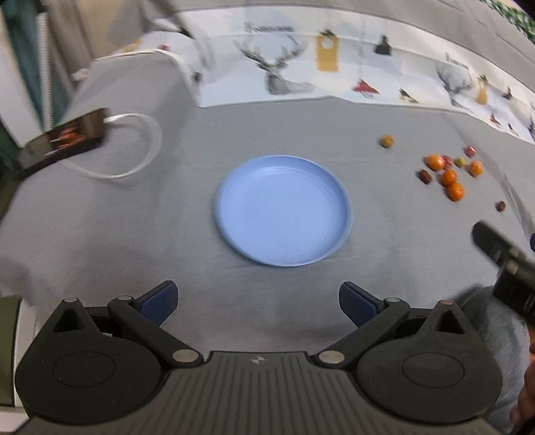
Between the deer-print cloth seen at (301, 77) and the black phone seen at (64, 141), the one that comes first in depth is the black phone.
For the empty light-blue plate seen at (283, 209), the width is 20.4 cm.
